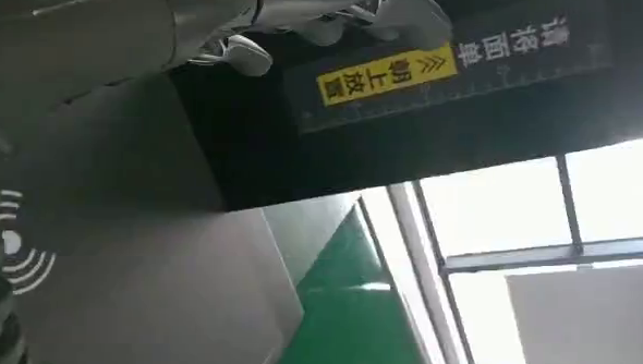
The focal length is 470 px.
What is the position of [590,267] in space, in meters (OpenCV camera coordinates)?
(1.739, 0.553, 2.989)

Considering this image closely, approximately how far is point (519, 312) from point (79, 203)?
3541mm

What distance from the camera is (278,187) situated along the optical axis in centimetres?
39.7

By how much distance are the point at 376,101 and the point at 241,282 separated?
212mm

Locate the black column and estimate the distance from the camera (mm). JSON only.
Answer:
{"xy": [476, 75], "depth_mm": 293}

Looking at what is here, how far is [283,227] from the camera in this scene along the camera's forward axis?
1.853ft

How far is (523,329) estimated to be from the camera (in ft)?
11.086

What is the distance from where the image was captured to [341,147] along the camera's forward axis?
1.170 feet

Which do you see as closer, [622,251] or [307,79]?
[307,79]

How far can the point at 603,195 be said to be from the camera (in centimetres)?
276.8

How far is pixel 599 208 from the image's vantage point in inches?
110.84

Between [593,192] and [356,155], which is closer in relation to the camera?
[356,155]

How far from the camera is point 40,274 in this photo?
0.854 ft

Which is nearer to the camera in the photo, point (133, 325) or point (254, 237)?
point (133, 325)

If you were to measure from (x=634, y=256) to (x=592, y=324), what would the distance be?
1.882 feet

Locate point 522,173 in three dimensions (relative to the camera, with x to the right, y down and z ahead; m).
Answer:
(1.289, -0.054, 2.952)

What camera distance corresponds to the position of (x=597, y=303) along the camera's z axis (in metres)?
3.057

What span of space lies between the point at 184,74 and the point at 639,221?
10.278 ft
